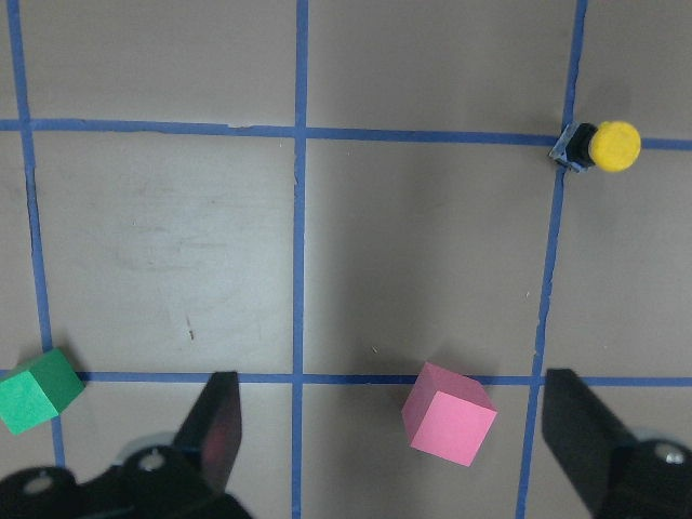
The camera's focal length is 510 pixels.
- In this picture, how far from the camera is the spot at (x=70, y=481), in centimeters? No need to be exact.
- 10 centimeters.
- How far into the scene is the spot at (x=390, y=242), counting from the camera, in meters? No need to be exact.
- 0.47 meters.
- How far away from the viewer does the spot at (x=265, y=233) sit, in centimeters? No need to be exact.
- 46 centimeters.
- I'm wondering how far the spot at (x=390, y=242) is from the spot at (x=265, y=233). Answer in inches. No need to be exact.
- 5 inches.
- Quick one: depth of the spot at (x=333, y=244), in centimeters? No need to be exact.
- 47 centimeters.
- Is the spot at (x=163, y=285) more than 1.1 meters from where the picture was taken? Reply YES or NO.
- NO.
